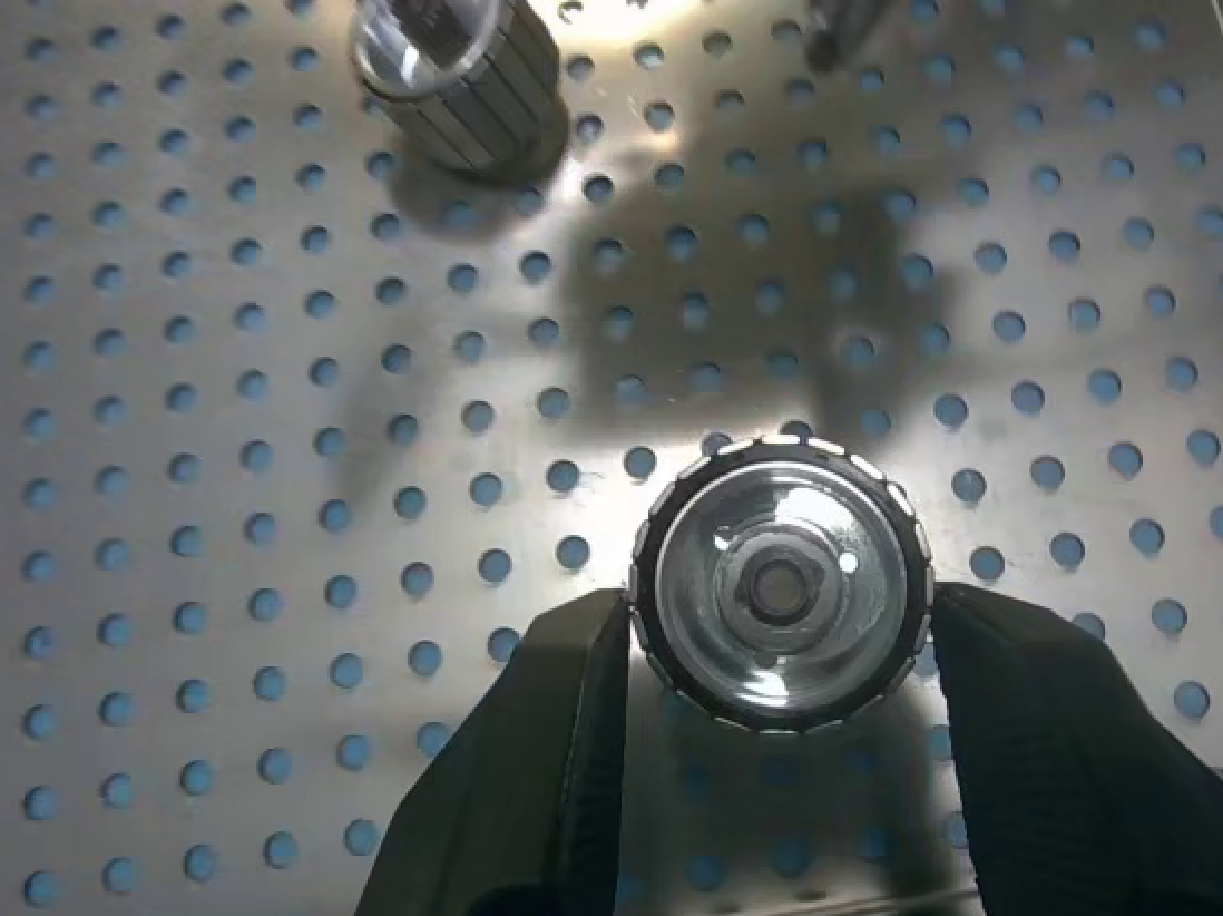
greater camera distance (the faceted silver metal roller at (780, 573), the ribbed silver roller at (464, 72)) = The ribbed silver roller.
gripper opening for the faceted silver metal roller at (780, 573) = 3.7 centimeters.
